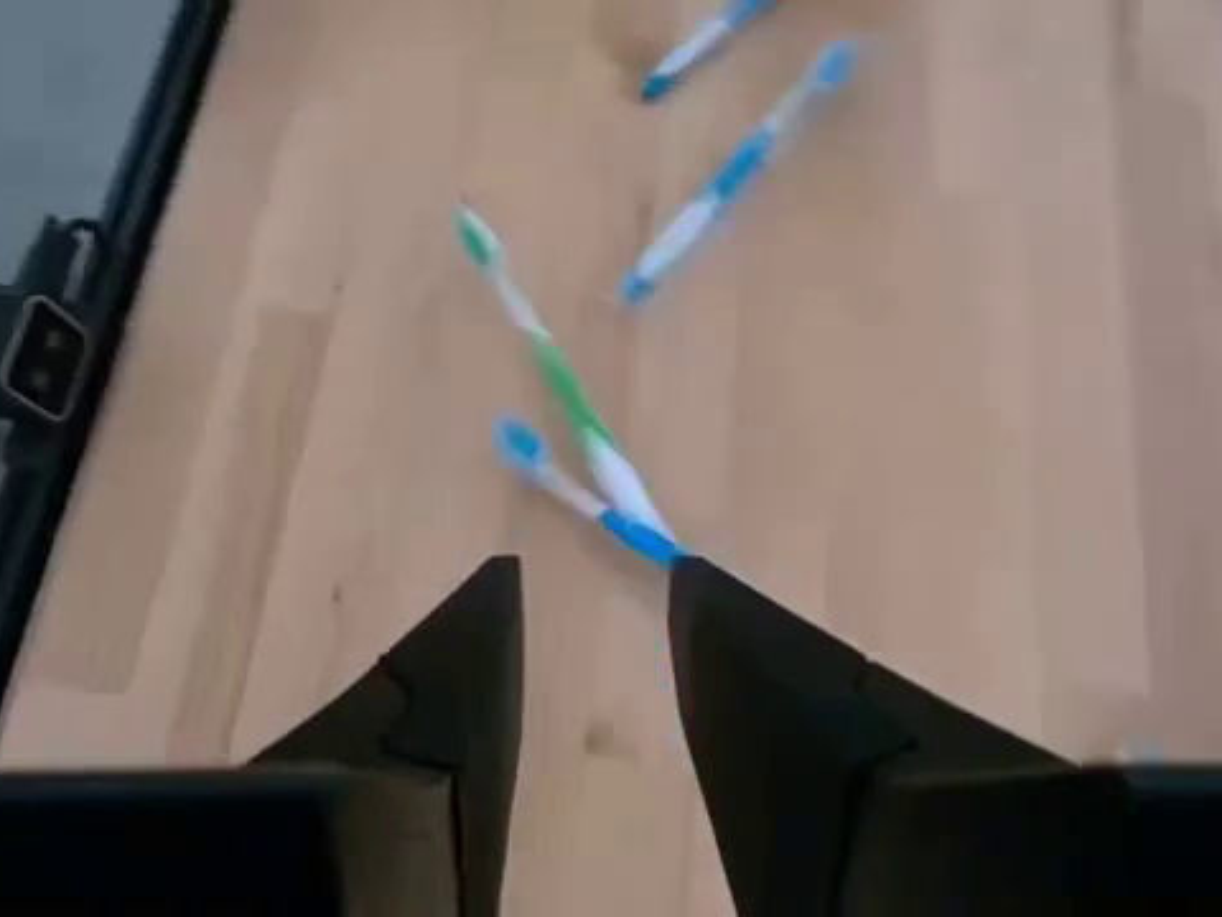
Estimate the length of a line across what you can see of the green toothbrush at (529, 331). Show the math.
Real span ≈ 17.8 cm
Endpoints: (457, 210), (644, 523)
Apparent span = √((644 - 457)² + (523 - 210)²) = 365 px
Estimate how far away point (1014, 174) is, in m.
0.421
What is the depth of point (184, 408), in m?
0.374
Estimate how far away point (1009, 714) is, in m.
0.341
